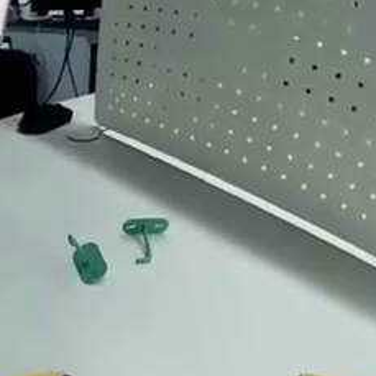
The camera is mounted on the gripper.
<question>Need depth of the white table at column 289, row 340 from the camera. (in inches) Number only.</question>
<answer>9.9</answer>
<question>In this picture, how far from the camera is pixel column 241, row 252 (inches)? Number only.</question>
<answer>13.5</answer>
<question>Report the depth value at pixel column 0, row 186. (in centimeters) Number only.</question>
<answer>38.0</answer>
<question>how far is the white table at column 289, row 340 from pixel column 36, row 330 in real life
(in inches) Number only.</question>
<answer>7.8</answer>
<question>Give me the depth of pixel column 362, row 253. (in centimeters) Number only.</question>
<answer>35.9</answer>
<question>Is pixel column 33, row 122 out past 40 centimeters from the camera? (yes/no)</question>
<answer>Yes.</answer>
